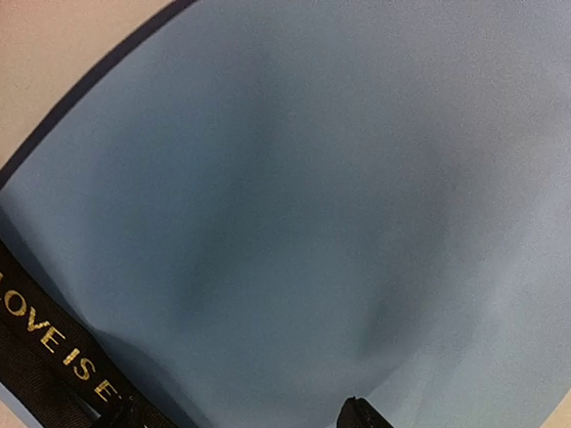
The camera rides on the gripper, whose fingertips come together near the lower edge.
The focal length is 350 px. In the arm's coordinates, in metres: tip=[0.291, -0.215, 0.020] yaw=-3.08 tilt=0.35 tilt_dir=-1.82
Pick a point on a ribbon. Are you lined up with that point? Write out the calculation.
Ribbon: at (39, 328)
Where the gripper would land: (238, 375)
Error right in the image ~ -0.074 m
Error up in the image ~ 0.018 m
Image right, in the arm's axes = (cos(yaw), sin(yaw)) = (cos(-3.08), sin(-3.08)) = (-0.998, -0.062)
Image up, in the arm's axes = (-sin(yaw), cos(yaw)) = (0.062, -0.998)
Move = error right * image right + error up * image up = -0.074 * (-0.998, -0.062) + 0.018 * (0.062, -0.998) = (0.075, -0.013) m
New position = tip + move = (0.291, -0.215) + (0.075, -0.013) = (0.366, -0.228) m
Length of the move = sqrt(0.075**2 + (-0.013)**2) = 0.076 m
Lined up (within 0.02 m)? 0.076 >= 0.02, so no
